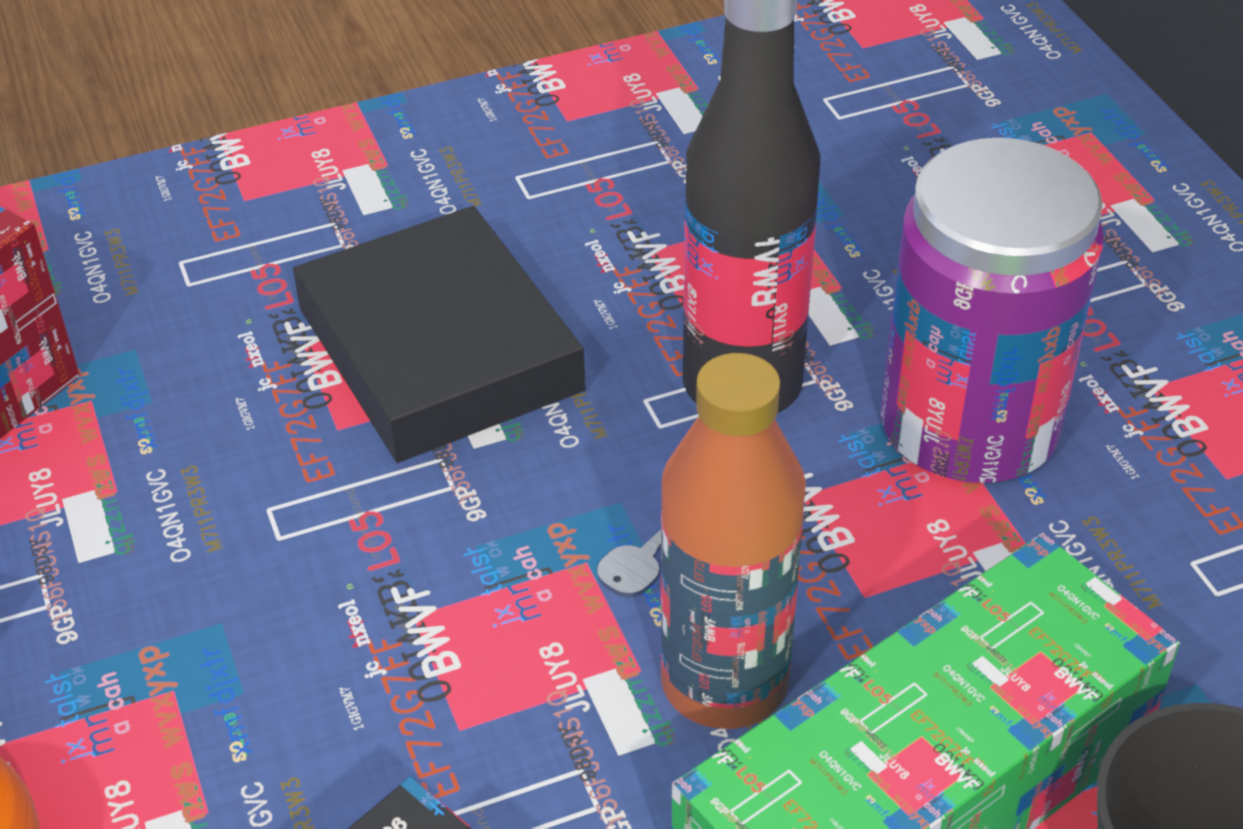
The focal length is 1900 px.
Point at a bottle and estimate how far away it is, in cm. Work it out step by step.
Position in the image: (730, 550)
Edges: (661, 540), (800, 541)
Span in the image = sqrt((800 - 661)**2 + (541 - 540)**2) = 139 px
True span ~ 5.4 cm
Depth = focal length * true span / span in the image = 1900 * 5.4 / 139 = 73.8 cm
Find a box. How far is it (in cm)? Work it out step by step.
Position in the image: (439, 332)
Edges: (337, 368), (539, 290)
Span in the image = sqrt((539 - 337)**2 + (368 - 290)**2) = 217 px
True span ~ 10.7 cm
Depth = focal length * true span / span in the image = 1900 * 10.7 / 217 = 93.7 cm
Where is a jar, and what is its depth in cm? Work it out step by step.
Position in the image: (990, 308)
Edges: (953, 478), (1021, 140)
Span in the image = sqrt((1021 - 953)**2 + (478 - 140)**2) = 345 px
True span ~ 15.9 cm
Depth = focal length * true span / span in the image = 1900 * 15.9 / 345 = 87.6 cm
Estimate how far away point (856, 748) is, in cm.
71.1
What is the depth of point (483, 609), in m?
0.846
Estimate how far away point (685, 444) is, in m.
0.716
